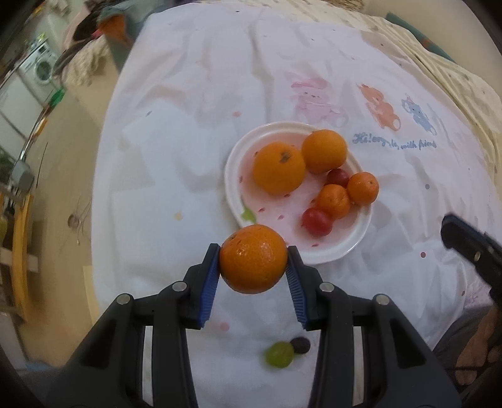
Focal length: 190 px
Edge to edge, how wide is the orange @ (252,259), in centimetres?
~4.1 centimetres.
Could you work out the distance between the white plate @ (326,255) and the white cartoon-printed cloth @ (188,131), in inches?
~9.5 inches.
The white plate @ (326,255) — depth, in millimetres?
~197 millimetres.
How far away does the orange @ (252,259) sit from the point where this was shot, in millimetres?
~97 millimetres.
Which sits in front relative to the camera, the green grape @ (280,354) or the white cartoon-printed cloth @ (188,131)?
The green grape.
